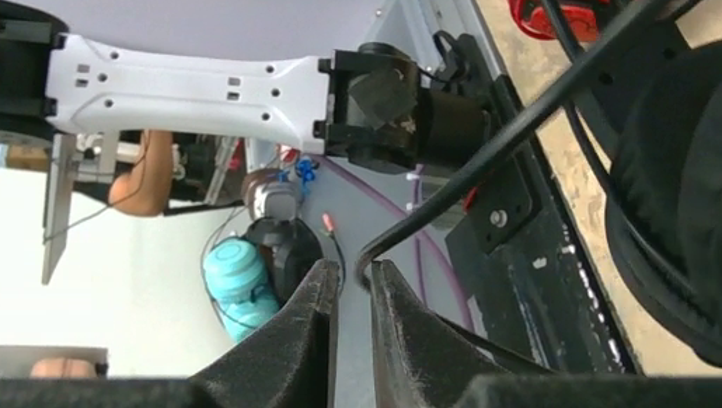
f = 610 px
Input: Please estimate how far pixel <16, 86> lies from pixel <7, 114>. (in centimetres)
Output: 2.0 centimetres
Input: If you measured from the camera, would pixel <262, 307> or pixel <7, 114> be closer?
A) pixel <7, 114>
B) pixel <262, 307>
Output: A
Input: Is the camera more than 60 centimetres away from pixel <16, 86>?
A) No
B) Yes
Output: A
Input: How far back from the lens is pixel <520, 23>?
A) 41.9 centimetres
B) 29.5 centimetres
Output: A
